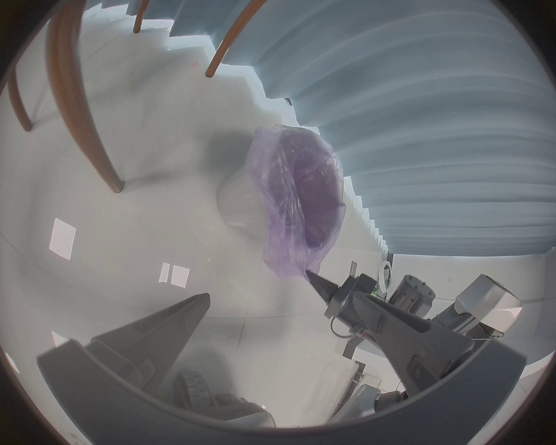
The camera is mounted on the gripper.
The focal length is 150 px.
Question: Guess how far the point at [300, 278] is from the lens.
Answer: ~611mm

Question: What's the 3D distance the point at [183, 95] to the point at [232, 312]?
Answer: ~635mm

Question: Tell me how far into the scene the point at [209, 116] sits, measured from the camera.
Answer: ~361mm

Question: I'd like to know which is nearer the camera: the point at [200, 204] or the point at [303, 139].
Answer: the point at [303, 139]

Question: How far off is the point at [232, 312] from whoever took this picture?
Answer: ~405mm

Question: Could you estimate how far the point at [174, 177] is from the camera?
Answer: ~313mm

Question: how far away is the point at [183, 95] from the camera in this shot
Answer: ~301mm

Question: Now find how far the point at [209, 116] is from the point at [174, 177].
Answer: ~207mm

